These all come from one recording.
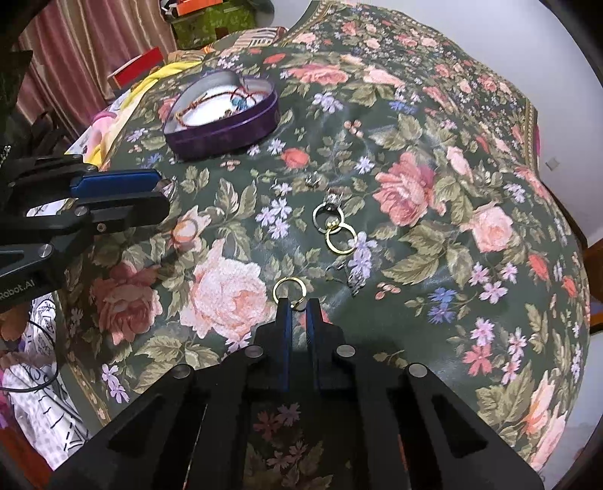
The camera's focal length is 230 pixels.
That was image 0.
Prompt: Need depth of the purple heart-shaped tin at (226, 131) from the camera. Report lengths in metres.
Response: 0.157 m

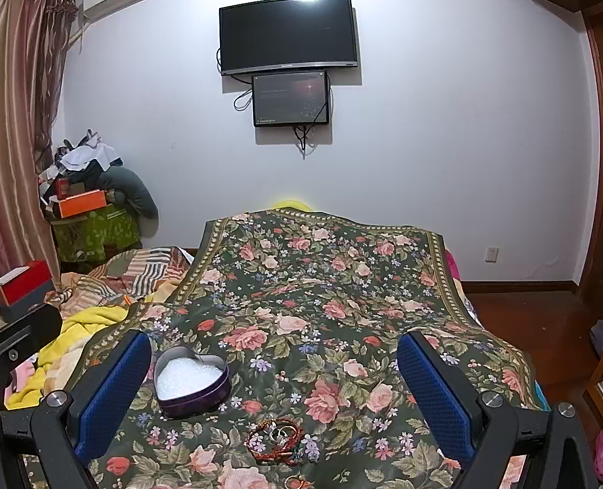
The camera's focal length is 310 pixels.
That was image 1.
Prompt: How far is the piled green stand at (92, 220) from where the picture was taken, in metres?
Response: 1.383 m

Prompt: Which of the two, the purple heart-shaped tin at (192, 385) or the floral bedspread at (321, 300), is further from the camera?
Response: The floral bedspread

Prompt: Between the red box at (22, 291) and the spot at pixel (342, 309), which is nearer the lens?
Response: The spot at pixel (342, 309)

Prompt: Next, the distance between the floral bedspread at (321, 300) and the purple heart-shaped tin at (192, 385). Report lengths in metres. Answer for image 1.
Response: 0.326 m

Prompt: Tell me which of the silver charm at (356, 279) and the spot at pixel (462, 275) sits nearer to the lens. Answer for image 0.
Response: The spot at pixel (462, 275)

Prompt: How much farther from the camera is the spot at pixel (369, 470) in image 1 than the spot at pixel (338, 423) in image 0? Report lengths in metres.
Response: 0.123 m

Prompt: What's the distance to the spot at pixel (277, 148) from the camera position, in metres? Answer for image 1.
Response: 1.608 m

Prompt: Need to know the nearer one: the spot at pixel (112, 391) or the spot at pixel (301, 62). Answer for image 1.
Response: The spot at pixel (112, 391)

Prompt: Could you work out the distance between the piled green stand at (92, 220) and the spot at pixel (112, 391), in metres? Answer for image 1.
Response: 1.710 m

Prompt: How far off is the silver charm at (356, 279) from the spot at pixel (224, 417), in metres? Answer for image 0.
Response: 0.109 m

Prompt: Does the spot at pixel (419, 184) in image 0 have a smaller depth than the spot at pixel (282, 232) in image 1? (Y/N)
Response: Y

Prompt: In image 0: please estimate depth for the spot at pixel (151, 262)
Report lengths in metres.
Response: 0.139 m

